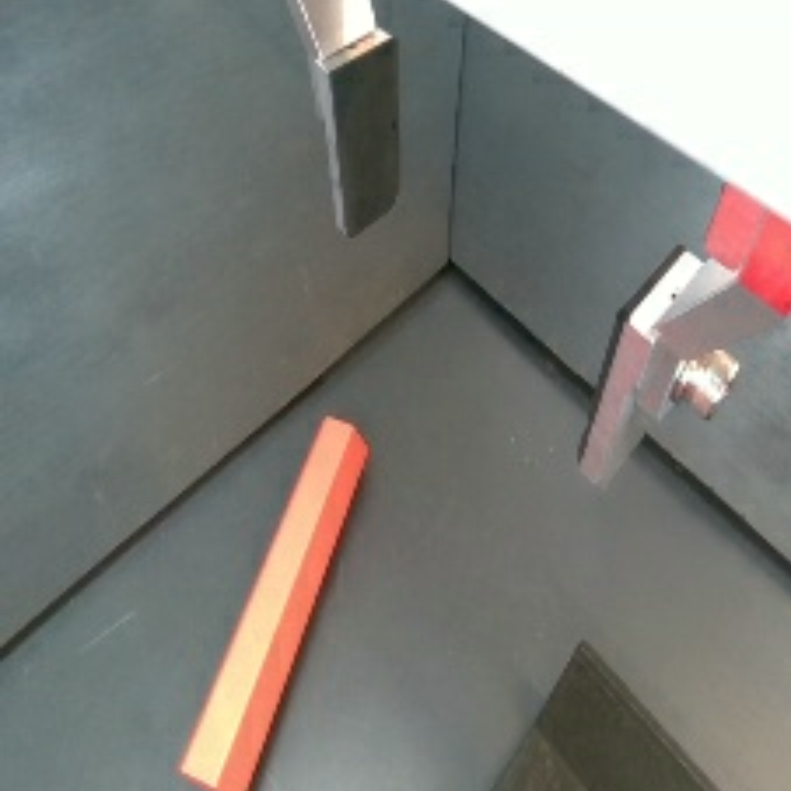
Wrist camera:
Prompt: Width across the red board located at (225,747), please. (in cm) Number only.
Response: 2.8

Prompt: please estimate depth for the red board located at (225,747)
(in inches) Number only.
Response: 9.2

